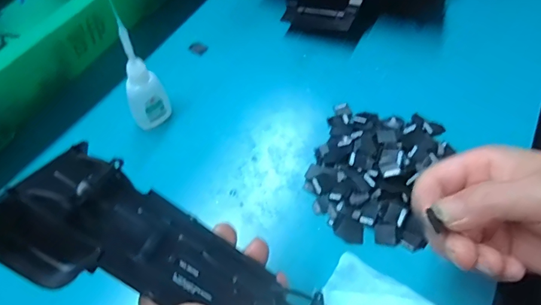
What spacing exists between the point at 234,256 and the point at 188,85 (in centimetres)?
22.8

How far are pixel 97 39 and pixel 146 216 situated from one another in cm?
27.3

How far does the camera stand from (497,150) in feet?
0.841

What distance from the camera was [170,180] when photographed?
1.150 ft

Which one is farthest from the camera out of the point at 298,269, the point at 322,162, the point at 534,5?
the point at 534,5

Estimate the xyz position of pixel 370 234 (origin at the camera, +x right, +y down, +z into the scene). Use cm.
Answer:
(7.3, 6.0, 31.6)

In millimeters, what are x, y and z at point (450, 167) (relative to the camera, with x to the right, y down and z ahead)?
(108, 9, 259)

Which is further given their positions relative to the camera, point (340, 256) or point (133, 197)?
point (340, 256)

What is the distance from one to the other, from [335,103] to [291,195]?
4.17 inches

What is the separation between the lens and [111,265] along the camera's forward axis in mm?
173

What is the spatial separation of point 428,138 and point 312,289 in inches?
6.50

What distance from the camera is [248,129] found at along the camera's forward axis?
38.3 cm

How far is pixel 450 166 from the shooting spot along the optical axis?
0.260m

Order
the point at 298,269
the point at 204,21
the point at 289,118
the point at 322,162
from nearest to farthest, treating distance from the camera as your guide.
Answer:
the point at 298,269
the point at 322,162
the point at 289,118
the point at 204,21

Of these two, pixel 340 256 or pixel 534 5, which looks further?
pixel 534 5

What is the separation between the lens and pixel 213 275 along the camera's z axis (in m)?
0.207

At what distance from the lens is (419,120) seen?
0.372m

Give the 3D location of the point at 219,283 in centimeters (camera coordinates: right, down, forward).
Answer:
(-2.5, 6.3, 20.6)

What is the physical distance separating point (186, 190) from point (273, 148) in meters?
0.082

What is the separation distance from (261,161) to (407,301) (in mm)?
153

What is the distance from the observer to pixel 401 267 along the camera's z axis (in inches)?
11.74

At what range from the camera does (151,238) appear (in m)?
0.200

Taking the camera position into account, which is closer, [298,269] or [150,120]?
[298,269]
